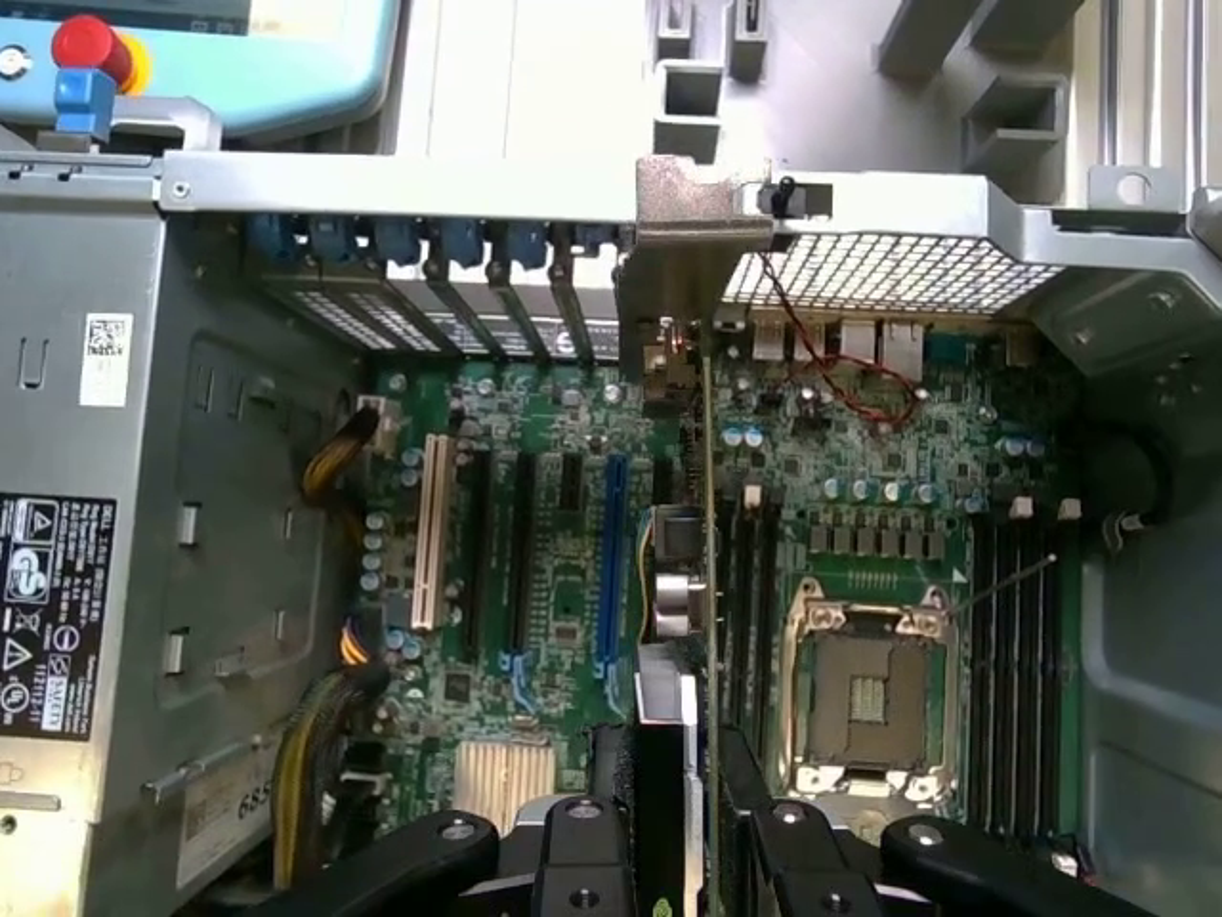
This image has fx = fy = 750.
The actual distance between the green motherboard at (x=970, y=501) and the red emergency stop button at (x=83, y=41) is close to 45 centimeters.
